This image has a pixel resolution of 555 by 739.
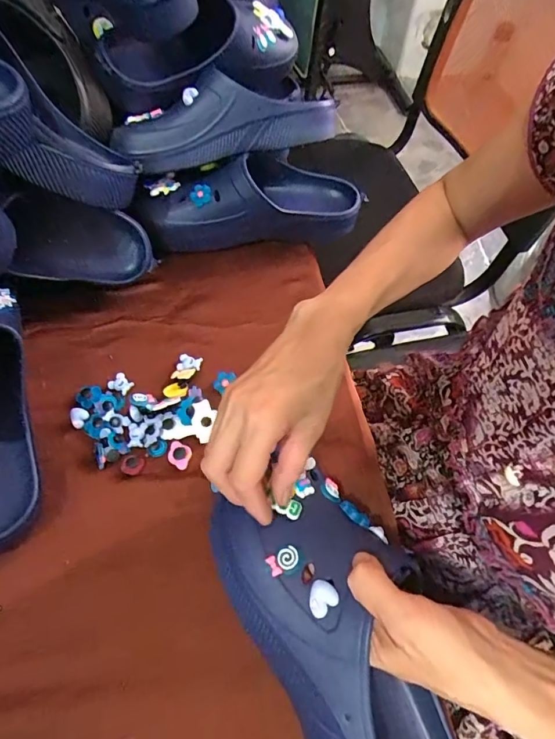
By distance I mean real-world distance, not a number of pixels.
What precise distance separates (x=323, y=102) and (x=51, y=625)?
58.2 centimetres

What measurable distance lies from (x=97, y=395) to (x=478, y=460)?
0.36 metres

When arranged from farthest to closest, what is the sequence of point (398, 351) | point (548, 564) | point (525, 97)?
point (525, 97), point (398, 351), point (548, 564)

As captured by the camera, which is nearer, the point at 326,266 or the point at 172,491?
the point at 172,491

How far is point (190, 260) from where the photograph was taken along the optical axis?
54.5 centimetres

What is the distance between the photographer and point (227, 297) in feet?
1.72

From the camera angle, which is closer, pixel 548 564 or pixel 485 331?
pixel 548 564

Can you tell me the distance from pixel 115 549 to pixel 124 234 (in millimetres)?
328

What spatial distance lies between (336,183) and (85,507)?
0.48 meters

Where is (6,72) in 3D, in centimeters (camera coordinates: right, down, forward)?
(-19.9, -21.9, 32.2)

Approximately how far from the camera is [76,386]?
0.46 metres

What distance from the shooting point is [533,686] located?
0.23 meters

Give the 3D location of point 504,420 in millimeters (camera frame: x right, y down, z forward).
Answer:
(146, 33, 283)

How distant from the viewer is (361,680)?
246mm

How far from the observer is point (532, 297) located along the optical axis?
0.26 m

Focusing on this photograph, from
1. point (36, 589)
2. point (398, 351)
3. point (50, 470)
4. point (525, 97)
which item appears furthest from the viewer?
point (525, 97)

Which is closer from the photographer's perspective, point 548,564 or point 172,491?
point 548,564

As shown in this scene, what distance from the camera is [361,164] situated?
0.98 m

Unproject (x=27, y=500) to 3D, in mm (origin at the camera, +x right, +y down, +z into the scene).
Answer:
(-208, 109, 364)

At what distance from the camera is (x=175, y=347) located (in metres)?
0.49

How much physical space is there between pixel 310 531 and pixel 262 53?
21.51 inches

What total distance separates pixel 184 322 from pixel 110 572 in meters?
0.27

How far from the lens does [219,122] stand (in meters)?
0.48
